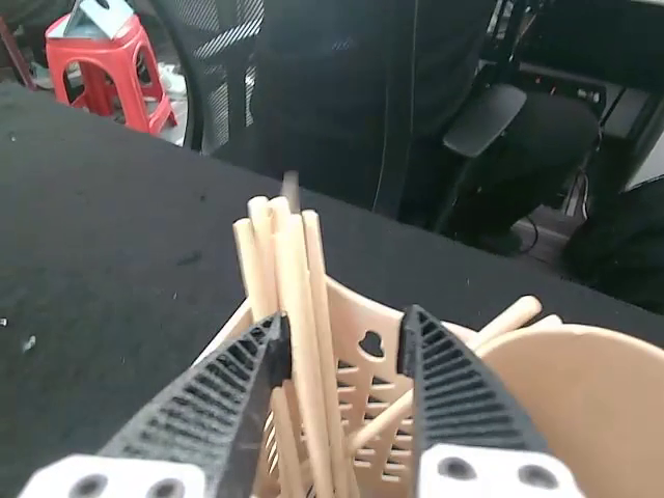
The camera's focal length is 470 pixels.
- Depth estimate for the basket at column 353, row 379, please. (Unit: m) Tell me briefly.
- Around 0.187 m.
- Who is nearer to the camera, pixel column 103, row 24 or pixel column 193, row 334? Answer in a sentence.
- That's pixel column 193, row 334.
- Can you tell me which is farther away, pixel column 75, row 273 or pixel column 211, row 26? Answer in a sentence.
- Pixel column 211, row 26 is further.
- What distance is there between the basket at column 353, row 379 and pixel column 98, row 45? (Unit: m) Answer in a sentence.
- It comes to 1.198 m.
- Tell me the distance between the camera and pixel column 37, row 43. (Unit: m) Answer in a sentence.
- The camera is 1.263 m from pixel column 37, row 43.
